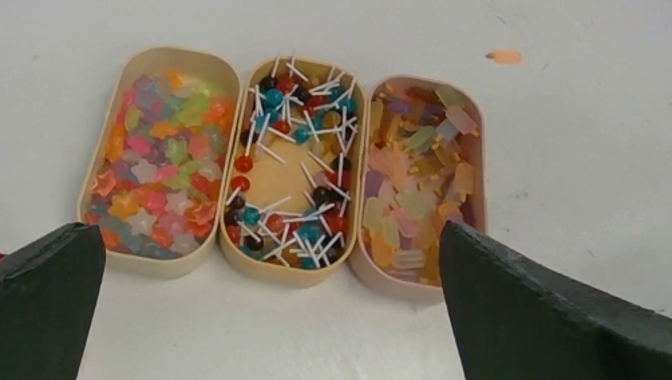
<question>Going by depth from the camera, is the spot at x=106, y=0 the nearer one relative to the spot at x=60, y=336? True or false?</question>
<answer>false</answer>
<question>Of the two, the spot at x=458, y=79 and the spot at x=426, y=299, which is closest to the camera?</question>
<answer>Pretty sure it's the spot at x=426, y=299.</answer>
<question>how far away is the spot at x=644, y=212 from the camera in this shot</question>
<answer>55.4 cm or so.</answer>
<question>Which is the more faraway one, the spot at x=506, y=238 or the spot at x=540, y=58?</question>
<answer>It's the spot at x=540, y=58.</answer>
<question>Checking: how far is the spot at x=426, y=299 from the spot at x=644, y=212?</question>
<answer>The distance is about 23.7 cm.</answer>
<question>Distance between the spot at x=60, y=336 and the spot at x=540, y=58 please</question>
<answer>About 59.1 cm.</answer>
